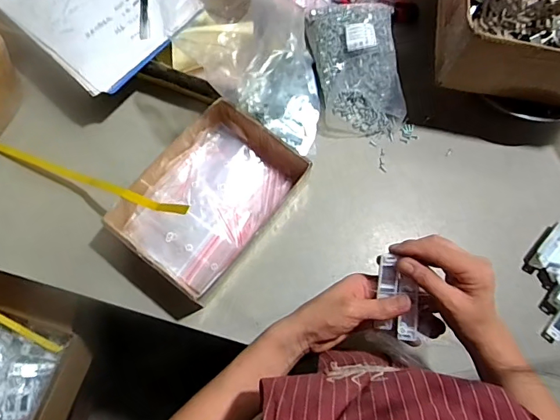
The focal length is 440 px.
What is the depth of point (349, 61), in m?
0.669
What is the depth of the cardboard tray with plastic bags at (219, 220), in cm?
64.6
